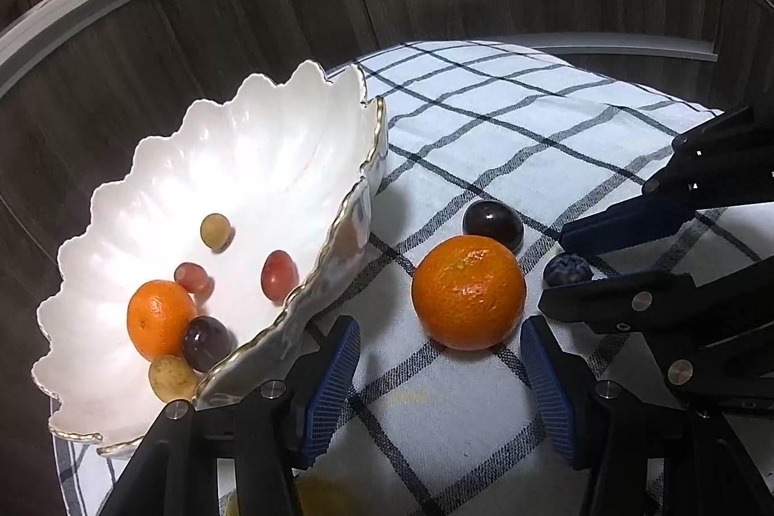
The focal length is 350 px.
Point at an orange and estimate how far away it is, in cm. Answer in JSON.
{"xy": [468, 291], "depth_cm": 11.8}
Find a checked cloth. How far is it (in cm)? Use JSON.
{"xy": [449, 466], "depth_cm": 10.6}
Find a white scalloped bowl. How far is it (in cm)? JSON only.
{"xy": [288, 160], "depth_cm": 24.1}
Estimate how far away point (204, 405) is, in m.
0.07
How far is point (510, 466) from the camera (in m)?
0.10
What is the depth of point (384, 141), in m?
0.14
